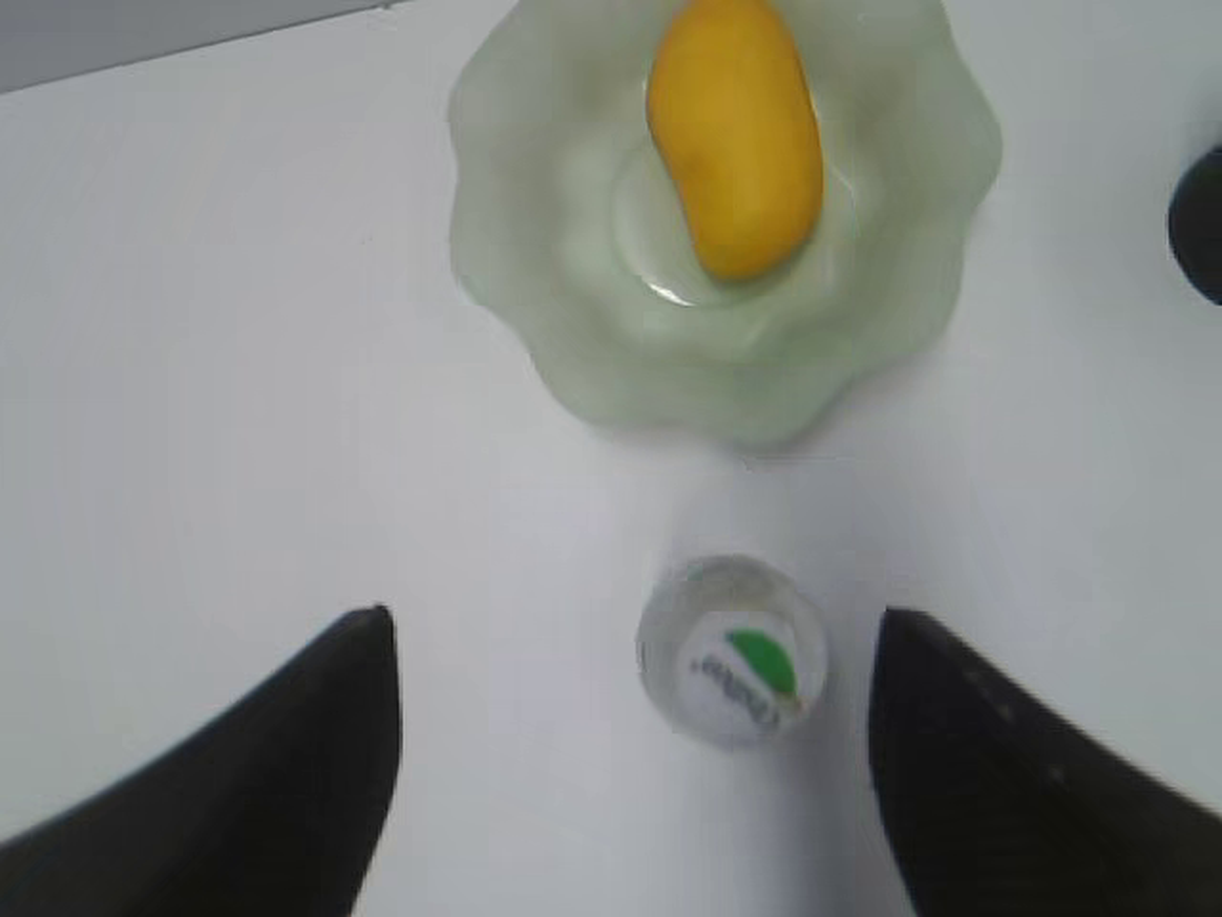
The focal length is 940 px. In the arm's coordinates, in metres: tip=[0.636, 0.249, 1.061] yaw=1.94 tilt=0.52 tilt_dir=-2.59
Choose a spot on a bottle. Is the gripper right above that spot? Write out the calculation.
Bottle: pixel (732, 644)
Spot straight below the gripper: (667, 618)
Gap right in the picture ≈ 0.016 m
Gap up in the picture ≈ -0.005 m
Picture right, in the arm's axes = (cos(yaw), sin(yaw)) = (cos(1.94), sin(1.94)) = (-0.361, 0.933)
Picture up, in the arm's axes = (-sin(yaw), cos(yaw)) = (-0.933, -0.361)
Move = gap right * picture right + gap up * picture up = 0.016 * (-0.361, 0.933) + (-0.005) * (-0.933, -0.361) = (-0.001, 0.017) m
Target = tip + move = (0.636, 0.249) + (-0.001, 0.017) = (0.635, 0.266) m
Distance to move = sqrt((-0.001)^2 + 0.017^2) = 0.017 m
Lined up (within 0.02 m)? 0.017 < 0.02, so yes
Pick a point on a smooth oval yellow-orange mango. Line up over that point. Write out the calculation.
Smooth oval yellow-orange mango: pixel (732, 115)
Spot straight below the gripper: (667, 618)
Gap right in the picture ≈ 0.019 m
Gap up in the picture ≈ 0.181 m
Picture right, in the arm's axes = (cos(yaw), sin(yaw)) = (cos(1.94), sin(1.94)) = (-0.361, 0.933)
Picture up, in the arm's axes = (-sin(yaw), cos(yaw)) = (-0.933, -0.361)
Move = gap right * picture right + gap up * picture up = 0.019 * (-0.361, 0.933) + 0.181 * (-0.933, -0.361) = (-0.176, -0.048) m
Target = tip + move = (0.636, 0.249) + (-0.176, -0.048) = (0.460, 0.201) m
Distance to move = sqrt((-0.176)^2 + (-0.048)^2) = 0.182 m
Lined up before the move (within 0.02 m)? 0.182 >= 0.02, so no
